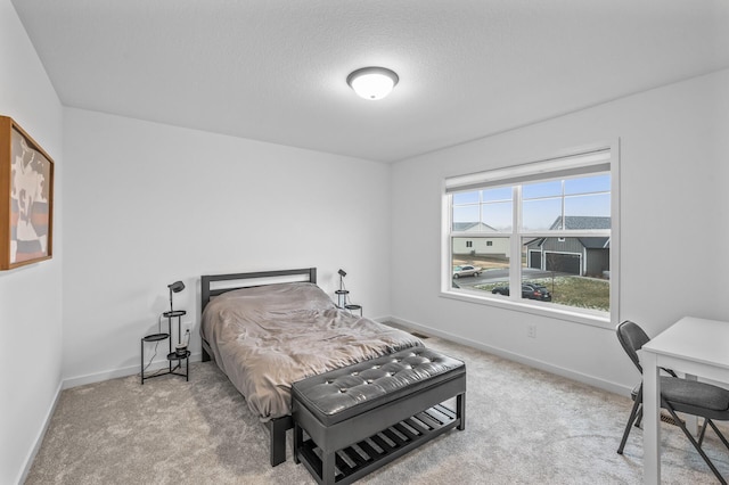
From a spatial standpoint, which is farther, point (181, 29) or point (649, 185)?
point (649, 185)

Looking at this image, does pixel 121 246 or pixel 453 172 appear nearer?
pixel 121 246

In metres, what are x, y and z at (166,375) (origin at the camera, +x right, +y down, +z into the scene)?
(-1.89, 1.27, 3.18)

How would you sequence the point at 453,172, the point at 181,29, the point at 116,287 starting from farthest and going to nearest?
the point at 453,172
the point at 116,287
the point at 181,29

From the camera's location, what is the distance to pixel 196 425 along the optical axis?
92.1 inches

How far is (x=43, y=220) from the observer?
2.08 metres

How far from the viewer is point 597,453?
6.65 feet

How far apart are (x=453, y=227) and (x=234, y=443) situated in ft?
11.1

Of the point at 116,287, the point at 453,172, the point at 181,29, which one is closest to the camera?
the point at 181,29

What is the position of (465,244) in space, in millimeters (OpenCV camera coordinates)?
(1298, 22, 4293)

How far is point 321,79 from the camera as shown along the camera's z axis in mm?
2406

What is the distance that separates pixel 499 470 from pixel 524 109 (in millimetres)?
2791

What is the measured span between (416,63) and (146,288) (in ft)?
10.4

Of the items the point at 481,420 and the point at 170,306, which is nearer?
the point at 481,420

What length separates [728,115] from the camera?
2266mm

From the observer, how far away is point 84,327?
3.00 meters

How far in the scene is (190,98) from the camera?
108 inches

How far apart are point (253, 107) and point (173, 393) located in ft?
8.35

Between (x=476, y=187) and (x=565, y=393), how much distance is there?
89.3 inches

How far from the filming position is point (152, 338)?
9.96 ft

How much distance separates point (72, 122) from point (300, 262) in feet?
8.42

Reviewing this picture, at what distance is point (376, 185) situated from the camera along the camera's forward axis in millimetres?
5023

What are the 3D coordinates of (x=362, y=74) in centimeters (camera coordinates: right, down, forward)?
(-1, -112, 223)
